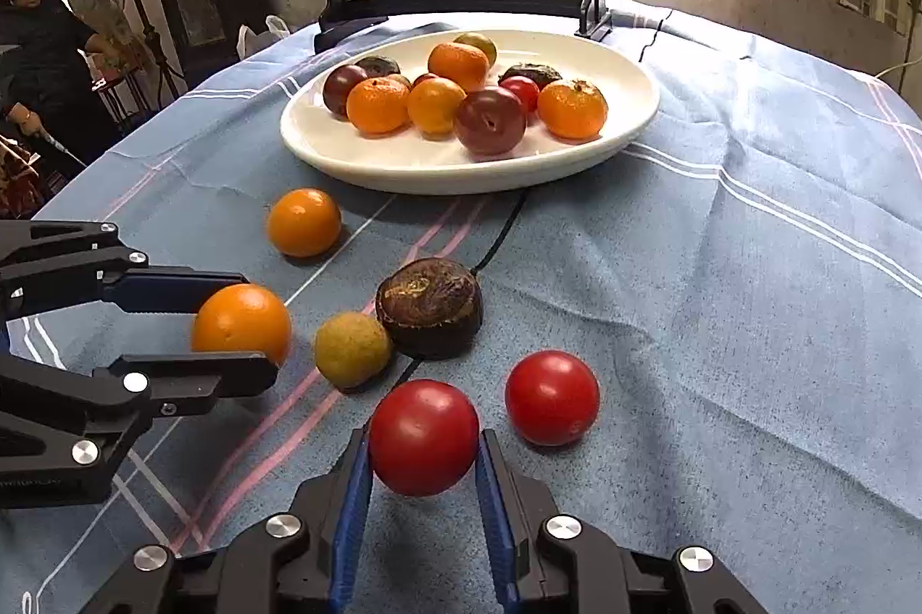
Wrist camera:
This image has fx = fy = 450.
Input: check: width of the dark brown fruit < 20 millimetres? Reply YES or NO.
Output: NO
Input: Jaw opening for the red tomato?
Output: approx. 29 millimetres
